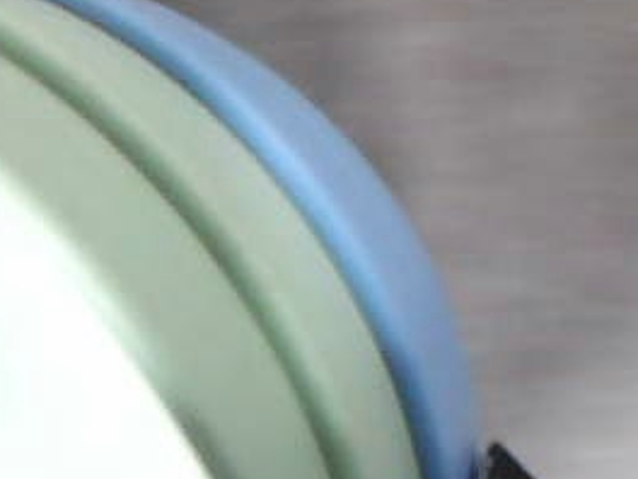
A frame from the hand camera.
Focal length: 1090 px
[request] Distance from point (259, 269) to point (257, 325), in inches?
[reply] About 0.2 in.
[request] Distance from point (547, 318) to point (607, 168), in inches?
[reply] About 1.1 in.
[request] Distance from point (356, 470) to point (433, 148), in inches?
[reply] About 4.5 in.
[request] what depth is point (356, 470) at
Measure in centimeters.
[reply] 9.4 cm or so.
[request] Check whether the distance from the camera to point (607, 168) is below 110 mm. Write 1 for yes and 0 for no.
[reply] 0
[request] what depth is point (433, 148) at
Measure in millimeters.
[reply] About 200 mm from the camera.
